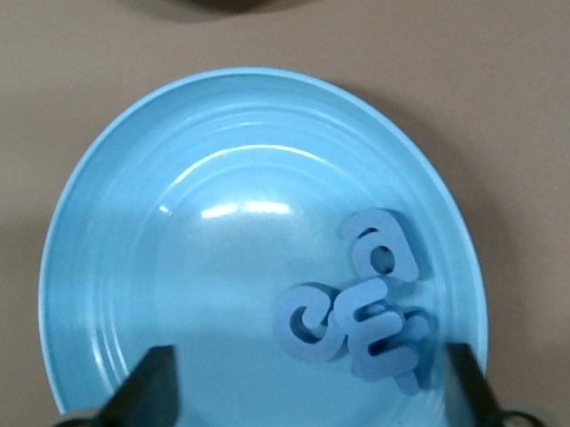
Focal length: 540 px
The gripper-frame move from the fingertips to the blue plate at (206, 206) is 0.055 m left, 0.029 m up and 0.096 m forward.
